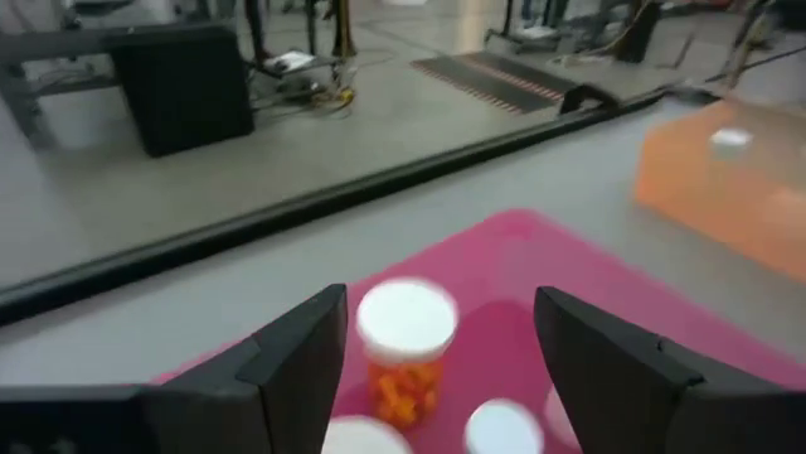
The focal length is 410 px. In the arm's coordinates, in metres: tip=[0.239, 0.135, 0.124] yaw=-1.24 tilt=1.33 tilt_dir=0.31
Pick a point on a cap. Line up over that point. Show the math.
Cap: at (407, 317)
Where the gripper would land: below the image
Error right in the image ≈ -0.004 m
Error up in the image ≈ 0.052 m
Image right, in the arm's axes = (cos(yaw), sin(yaw)) = (cos(-1.24), sin(-1.24)) = (0.325, -0.946)
Image up, in the arm's axes = (-sin(yaw), cos(yaw)) = (0.946, 0.325)
Move = error right × image right + error up × image up = -0.004 × (0.325, -0.946) + 0.052 × (0.946, 0.325) = (0.048, 0.021) m
New position = tip + move = (0.239, 0.135) + (0.048, 0.021) = (0.287, 0.156) m
Distance to move = √(0.048² + 0.021²) = 0.052 m
Lined up to begin with (within 0.02 m)? 0.052 ≥ 0.02, so no
